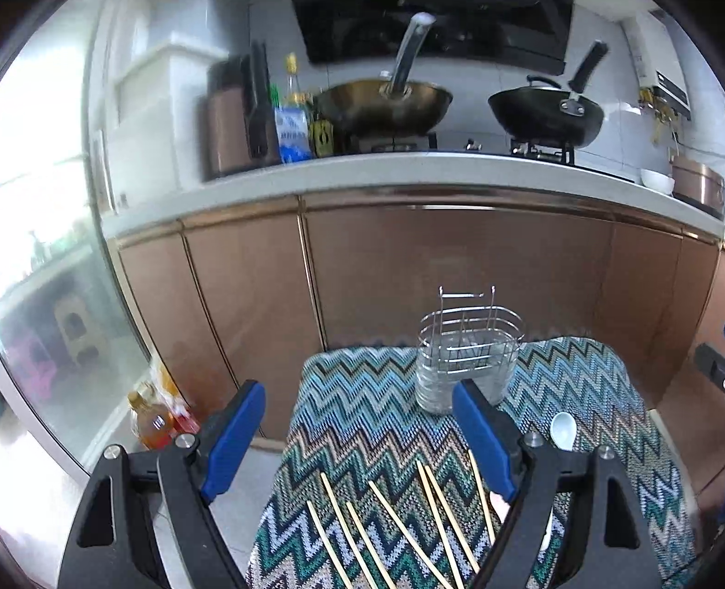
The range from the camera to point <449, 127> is 0.809 m.
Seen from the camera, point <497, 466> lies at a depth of 0.067 m.
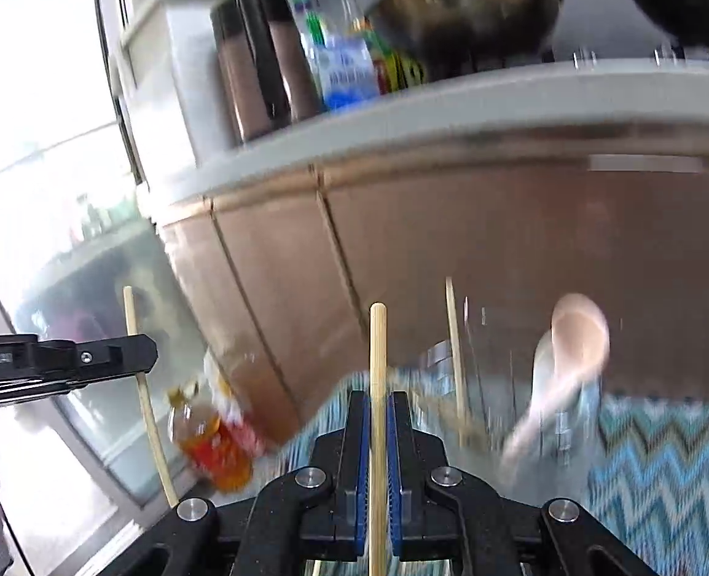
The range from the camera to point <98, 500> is 0.851 m.
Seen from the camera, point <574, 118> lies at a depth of 0.242 m.
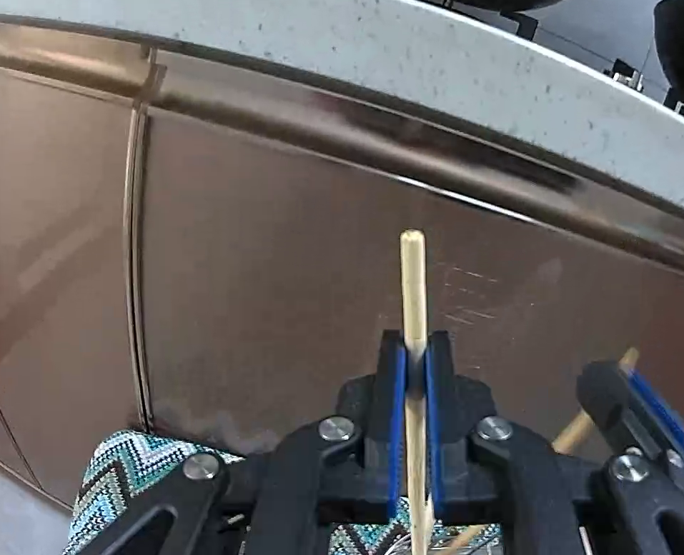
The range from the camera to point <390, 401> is 0.094 m.
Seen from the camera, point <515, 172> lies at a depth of 0.192 m.
